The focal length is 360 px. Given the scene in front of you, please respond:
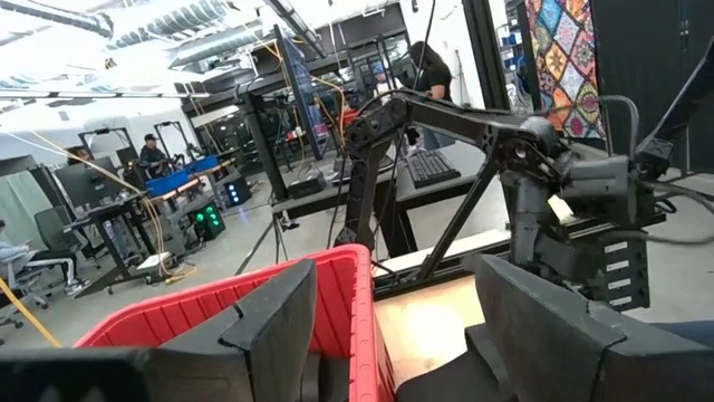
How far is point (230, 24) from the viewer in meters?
4.35

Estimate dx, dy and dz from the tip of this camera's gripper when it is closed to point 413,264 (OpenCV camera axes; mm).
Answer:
(112, 117, 716)

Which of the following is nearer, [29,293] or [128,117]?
[29,293]

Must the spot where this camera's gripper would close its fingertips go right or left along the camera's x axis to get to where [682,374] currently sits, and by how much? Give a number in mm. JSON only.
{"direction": "right", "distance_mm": 29}

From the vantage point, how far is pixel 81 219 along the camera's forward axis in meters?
3.56

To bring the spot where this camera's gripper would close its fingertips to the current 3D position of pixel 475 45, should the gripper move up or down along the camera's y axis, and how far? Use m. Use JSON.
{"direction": "up", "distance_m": 0.297}

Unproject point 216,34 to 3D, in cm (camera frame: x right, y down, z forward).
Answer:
(-187.9, -224.2, 471.8)

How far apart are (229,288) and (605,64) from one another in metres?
3.51

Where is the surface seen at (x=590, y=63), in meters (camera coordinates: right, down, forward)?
(1.989, -1.219, 3.082)

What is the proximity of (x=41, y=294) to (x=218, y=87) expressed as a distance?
132.54 inches

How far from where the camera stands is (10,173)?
4376mm

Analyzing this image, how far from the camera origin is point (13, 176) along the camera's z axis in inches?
172.58

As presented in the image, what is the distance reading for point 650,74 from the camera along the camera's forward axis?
2574mm

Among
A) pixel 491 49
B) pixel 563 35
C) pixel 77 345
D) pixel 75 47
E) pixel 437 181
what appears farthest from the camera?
pixel 75 47

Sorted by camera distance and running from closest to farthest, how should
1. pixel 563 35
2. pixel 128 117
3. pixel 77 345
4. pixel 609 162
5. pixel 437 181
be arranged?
pixel 609 162, pixel 77 345, pixel 437 181, pixel 563 35, pixel 128 117

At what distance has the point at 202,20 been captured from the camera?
155.55 inches

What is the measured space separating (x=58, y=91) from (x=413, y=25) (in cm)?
454.0

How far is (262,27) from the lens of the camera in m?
4.66

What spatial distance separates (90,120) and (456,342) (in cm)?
567.4

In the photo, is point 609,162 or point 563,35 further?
point 563,35

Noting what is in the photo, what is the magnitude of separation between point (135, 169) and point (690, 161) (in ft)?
17.11

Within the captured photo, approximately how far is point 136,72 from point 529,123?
5.55 meters

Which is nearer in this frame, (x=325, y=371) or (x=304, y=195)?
(x=325, y=371)

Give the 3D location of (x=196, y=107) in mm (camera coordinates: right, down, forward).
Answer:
(-2357, -1400, 5200)

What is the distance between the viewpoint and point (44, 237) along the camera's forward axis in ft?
14.23

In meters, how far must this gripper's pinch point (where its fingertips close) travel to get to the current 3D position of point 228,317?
0.05

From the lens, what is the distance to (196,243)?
15.035ft
